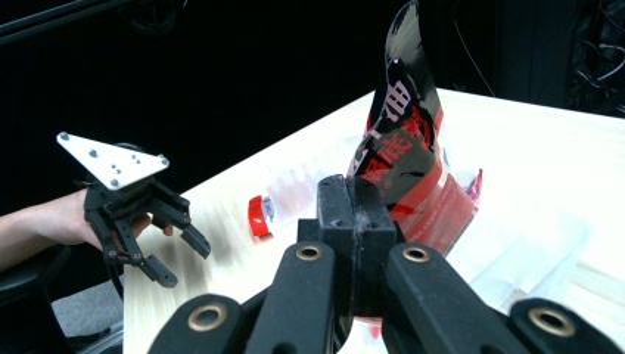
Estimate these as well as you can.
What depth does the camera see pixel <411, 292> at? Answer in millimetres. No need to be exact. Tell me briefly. 61mm.
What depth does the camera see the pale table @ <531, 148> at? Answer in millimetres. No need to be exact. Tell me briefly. 379mm.
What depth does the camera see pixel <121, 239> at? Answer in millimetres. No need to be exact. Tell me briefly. 327mm.
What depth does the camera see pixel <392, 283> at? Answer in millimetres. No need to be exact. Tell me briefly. 70mm.
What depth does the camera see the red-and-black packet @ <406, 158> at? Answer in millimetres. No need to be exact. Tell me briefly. 111mm.
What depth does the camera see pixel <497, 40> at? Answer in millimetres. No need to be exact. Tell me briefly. 1226mm.
